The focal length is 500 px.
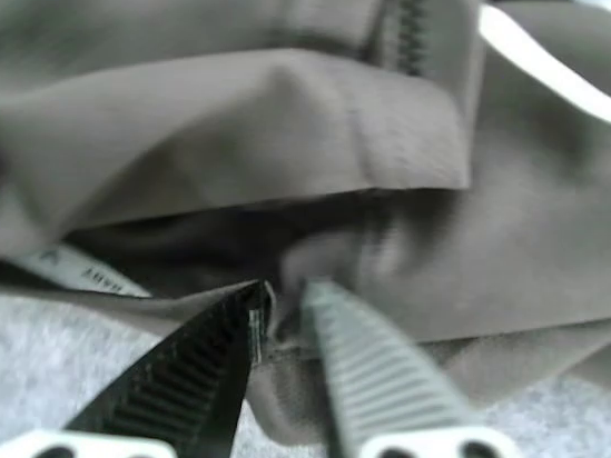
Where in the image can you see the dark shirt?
(213,121)

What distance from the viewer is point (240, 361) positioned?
0.368ft

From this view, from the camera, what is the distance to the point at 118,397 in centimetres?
8.6

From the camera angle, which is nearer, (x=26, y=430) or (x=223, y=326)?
(x=223, y=326)

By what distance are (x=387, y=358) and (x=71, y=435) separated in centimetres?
5.6

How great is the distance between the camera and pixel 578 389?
0.154 metres

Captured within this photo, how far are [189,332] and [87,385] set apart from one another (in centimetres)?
6.7

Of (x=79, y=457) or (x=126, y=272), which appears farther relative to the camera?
(x=126, y=272)

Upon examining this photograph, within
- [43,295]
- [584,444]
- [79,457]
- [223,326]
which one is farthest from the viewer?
[584,444]

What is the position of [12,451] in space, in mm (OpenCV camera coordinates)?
(-41, 31, 70)

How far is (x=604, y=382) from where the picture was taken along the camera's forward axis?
0.496 feet

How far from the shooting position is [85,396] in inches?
5.96

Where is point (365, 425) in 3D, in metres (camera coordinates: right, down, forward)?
(0.010, 0.032, 0.083)

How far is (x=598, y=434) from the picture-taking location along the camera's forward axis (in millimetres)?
157

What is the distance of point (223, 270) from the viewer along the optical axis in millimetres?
136

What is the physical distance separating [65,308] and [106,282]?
18 millimetres

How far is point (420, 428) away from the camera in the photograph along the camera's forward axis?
81 millimetres
